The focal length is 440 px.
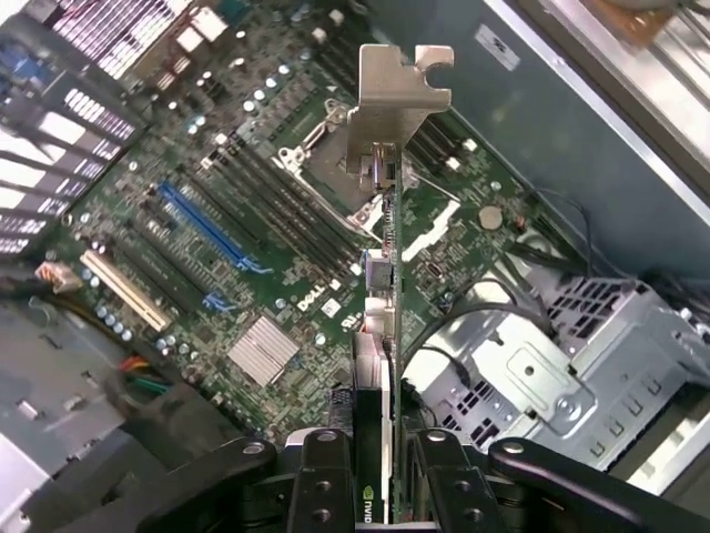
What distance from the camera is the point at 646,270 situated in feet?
1.069

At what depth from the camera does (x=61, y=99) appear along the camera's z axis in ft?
0.859

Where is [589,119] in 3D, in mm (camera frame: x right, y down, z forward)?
(125, -81, 229)

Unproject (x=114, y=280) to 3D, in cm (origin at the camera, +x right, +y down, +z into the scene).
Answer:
(-19.1, 0.7, 34.7)

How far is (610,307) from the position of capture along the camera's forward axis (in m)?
0.302

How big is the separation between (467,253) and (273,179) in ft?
0.567

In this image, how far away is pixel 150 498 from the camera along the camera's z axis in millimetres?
80

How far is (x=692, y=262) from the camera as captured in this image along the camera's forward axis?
10.42 inches

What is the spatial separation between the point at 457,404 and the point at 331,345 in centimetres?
12.2

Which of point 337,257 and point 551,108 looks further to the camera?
point 337,257

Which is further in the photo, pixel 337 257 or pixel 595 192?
pixel 337 257

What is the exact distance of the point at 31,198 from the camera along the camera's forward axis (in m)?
0.311

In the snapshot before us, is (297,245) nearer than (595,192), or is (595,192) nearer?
(595,192)

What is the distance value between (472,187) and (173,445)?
292 millimetres

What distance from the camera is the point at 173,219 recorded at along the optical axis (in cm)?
35.9

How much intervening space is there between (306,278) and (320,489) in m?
0.285

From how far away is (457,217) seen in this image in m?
0.366
